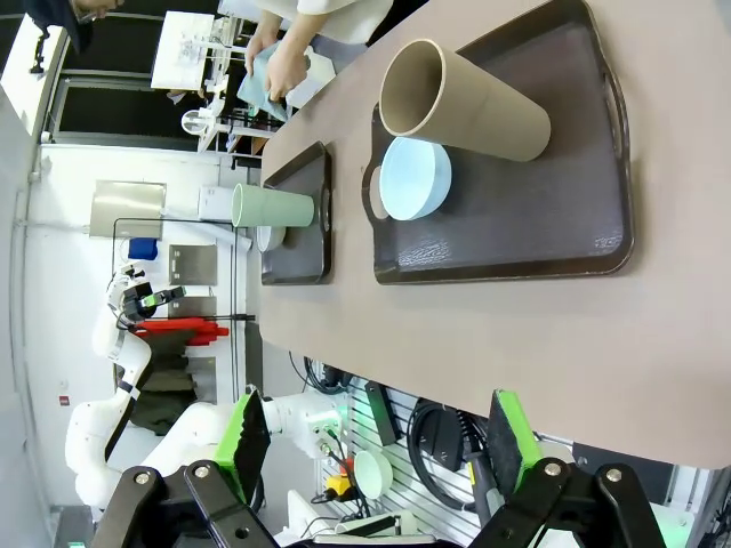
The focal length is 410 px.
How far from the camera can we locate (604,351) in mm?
335

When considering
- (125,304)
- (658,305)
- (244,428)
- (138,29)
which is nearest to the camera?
(244,428)

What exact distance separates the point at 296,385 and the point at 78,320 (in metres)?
2.434

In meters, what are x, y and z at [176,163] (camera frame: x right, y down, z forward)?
(-2.093, -1.296, 4.013)

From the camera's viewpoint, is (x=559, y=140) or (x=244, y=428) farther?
(x=559, y=140)

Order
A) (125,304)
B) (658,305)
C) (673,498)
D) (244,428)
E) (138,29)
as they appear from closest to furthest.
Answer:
1. (244,428)
2. (658,305)
3. (673,498)
4. (125,304)
5. (138,29)

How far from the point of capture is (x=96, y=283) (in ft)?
11.777

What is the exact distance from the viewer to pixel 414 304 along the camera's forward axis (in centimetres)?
57.6

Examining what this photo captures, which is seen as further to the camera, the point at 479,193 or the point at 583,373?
the point at 479,193

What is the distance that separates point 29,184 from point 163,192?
154.4 centimetres

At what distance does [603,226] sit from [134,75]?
4.952 m

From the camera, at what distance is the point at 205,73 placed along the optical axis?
3.026m

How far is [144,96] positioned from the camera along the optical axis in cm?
376.4

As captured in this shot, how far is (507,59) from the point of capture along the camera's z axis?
0.412m

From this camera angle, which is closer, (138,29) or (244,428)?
(244,428)

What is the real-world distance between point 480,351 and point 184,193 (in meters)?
4.309

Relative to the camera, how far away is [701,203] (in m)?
0.252

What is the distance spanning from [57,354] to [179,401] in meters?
1.424

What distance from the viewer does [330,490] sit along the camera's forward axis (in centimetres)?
93.0

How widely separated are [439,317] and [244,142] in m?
3.559

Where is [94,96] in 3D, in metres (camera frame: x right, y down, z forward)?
(-3.004, -2.040, 3.469)

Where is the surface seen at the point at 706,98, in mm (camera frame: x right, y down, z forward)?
(277, -153, 234)

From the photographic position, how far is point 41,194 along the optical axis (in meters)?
3.239
